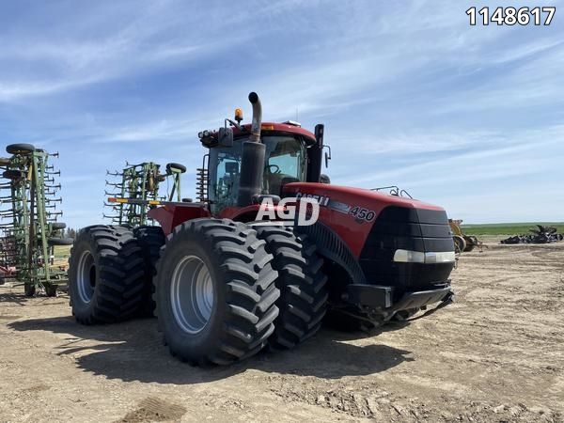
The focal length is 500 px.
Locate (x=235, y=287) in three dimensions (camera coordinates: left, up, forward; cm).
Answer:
(42, -68, 444)

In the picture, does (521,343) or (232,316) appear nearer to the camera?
(232,316)

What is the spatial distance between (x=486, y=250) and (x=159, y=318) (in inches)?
974

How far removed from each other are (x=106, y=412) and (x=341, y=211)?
2.90m

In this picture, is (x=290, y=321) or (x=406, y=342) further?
(x=406, y=342)

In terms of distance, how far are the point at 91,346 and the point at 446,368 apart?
157 inches

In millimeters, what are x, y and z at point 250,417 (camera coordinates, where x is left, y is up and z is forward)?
(229, -1498, 3604)

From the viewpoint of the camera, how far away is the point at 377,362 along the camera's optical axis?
503cm

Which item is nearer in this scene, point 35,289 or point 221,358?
point 221,358

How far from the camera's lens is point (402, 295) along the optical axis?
15.9 ft

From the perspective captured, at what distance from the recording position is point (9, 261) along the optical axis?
1172cm

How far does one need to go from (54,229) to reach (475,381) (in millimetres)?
9517

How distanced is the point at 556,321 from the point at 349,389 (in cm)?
462

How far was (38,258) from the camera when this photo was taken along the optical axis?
35.4 feet

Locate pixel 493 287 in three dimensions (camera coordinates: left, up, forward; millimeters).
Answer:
(-4772, -1703, 11172)

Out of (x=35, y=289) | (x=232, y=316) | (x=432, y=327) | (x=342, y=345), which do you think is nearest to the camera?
(x=232, y=316)

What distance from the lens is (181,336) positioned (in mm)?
5098

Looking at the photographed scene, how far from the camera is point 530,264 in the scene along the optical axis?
16891 millimetres

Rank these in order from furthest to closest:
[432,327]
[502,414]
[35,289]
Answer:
[35,289] → [432,327] → [502,414]

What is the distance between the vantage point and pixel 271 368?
4.74 meters

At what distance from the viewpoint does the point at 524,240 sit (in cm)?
3384

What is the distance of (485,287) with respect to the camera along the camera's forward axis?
441 inches

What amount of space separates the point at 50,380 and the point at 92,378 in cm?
38
